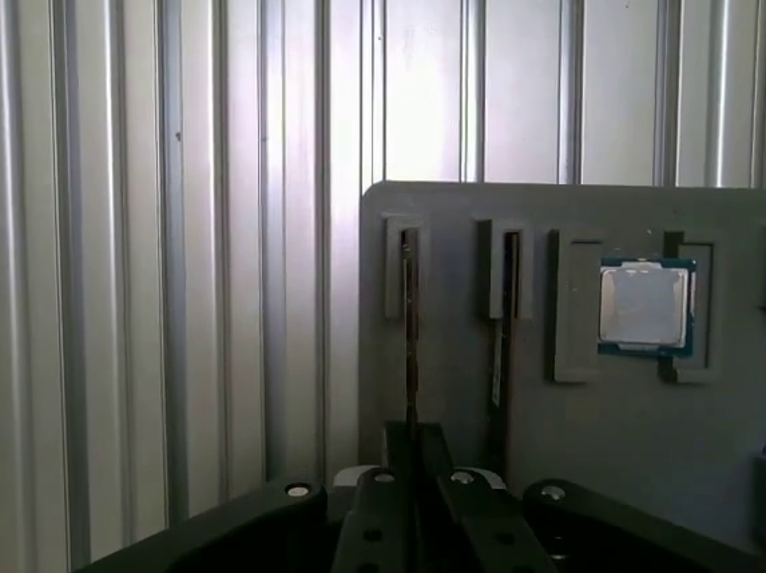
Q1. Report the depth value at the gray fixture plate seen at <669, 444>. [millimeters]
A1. It's 210 millimeters away.

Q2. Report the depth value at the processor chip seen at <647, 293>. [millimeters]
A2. It's 197 millimeters away.

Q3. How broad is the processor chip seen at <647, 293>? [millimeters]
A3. I'd estimate 33 millimeters.

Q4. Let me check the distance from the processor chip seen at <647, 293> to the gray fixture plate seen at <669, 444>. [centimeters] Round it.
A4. I'd say 6 centimeters.

